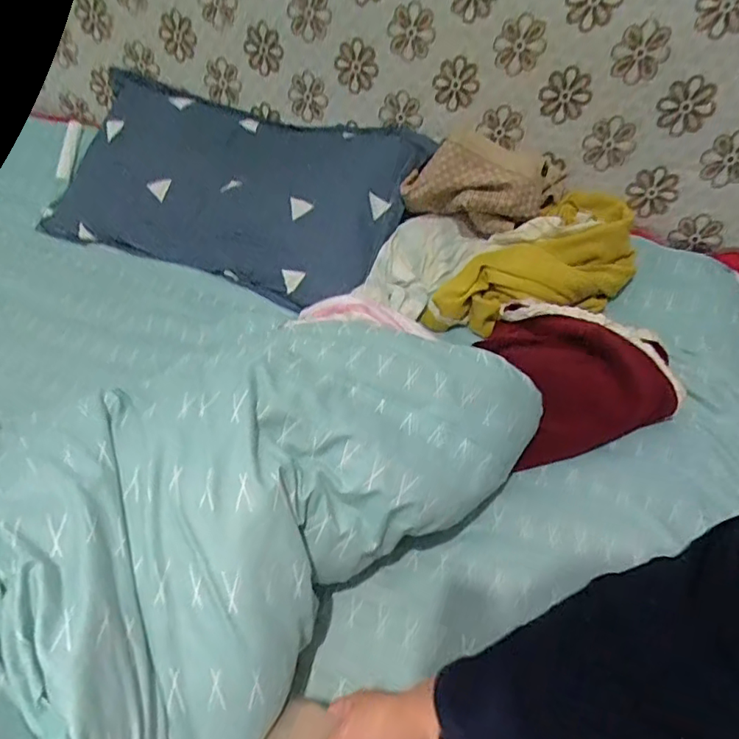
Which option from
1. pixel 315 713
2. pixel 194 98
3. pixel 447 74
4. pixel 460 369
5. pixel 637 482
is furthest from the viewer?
pixel 194 98

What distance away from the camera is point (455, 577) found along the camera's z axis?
69.7cm

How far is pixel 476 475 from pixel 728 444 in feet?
1.41

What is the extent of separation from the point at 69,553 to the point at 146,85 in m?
1.19

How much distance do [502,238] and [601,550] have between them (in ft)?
1.77

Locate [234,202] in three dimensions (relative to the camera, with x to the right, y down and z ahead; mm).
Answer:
(-270, -334, 1130)

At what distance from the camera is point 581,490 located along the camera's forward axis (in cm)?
76.9

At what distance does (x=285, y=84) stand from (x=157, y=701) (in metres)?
1.14

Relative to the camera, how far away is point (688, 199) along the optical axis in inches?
39.96

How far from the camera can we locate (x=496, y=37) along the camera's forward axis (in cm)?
102.7

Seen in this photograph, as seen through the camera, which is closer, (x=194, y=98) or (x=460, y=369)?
(x=460, y=369)

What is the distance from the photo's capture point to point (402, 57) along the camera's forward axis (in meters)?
1.10

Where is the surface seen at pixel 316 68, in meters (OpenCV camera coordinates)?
(-0.108, -0.615, 1.155)

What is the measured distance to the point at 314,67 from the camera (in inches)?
45.43

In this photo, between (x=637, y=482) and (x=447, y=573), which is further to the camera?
(x=637, y=482)

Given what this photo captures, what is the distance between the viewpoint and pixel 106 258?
1.16m

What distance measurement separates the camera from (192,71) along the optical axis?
1256mm

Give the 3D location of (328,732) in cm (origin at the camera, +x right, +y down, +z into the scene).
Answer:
(-3.7, 33.1, 51.6)

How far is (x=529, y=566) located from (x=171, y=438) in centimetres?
45.5

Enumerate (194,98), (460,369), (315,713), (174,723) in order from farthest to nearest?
(194,98)
(460,369)
(315,713)
(174,723)

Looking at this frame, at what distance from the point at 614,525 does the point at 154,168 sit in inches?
42.11

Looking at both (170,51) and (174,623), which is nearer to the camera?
(174,623)

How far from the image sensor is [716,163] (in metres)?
0.97
